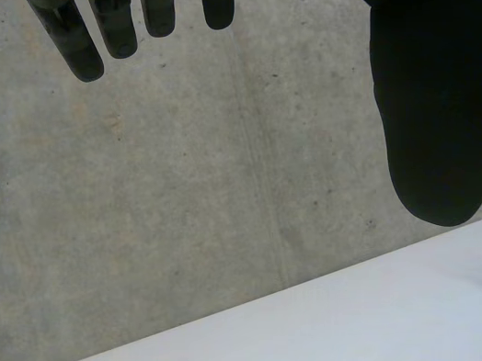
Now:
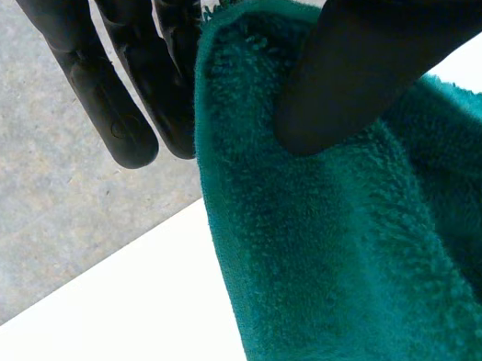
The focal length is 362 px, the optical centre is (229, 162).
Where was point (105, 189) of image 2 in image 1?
[175, 270]
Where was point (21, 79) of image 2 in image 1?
[138, 162]
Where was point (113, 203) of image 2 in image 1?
[178, 284]
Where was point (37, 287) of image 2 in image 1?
[91, 344]
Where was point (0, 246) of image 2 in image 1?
[74, 298]
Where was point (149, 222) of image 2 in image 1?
[203, 310]
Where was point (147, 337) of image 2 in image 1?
out of view
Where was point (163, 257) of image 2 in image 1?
[213, 354]
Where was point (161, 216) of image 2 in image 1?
[215, 307]
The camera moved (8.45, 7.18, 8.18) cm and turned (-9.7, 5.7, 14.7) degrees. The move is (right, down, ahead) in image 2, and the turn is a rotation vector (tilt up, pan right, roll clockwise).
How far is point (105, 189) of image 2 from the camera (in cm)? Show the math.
In image 1: (175, 270)
Lens distortion: small
Without the rotation = (175, 270) rotated by (9.7, -5.7, -14.7) degrees = (162, 222)
Disparity in x = 162 - 105 = 57 px
Pixels from centre = 162 - 229 = -67 px
Depth = (focal length × move right - pixels from centre × move ahead) / disparity = (362 × 8.45 - (-67) × 8.18) / 57 = (3058.9 - (-548.06)) / 57 = 3606.96 / 57 = 63.3 cm
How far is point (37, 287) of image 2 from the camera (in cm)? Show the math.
In image 1: (91, 344)
Lens distortion: small
Without the rotation = (91, 344) rotated by (9.7, -5.7, -14.7) degrees = (103, 310)
Disparity in x = 103 - 37 = 66 px
Pixels from centre = 103 - 229 = -126 px
Depth = (focal length × move right - pixels from centre × move ahead) / disparity = (362 × 8.45 - (-126) × 8.18) / 66 = (3058.9 - (-1030.68)) / 66 = 4089.58 / 66 = 62.0 cm
